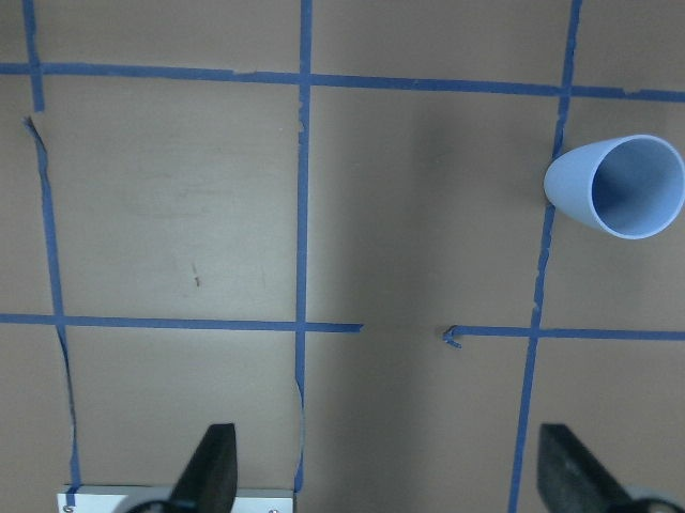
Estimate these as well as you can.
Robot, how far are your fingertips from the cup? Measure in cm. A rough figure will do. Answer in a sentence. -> The Euclidean distance from the gripper fingertips to the cup is 39 centimetres.
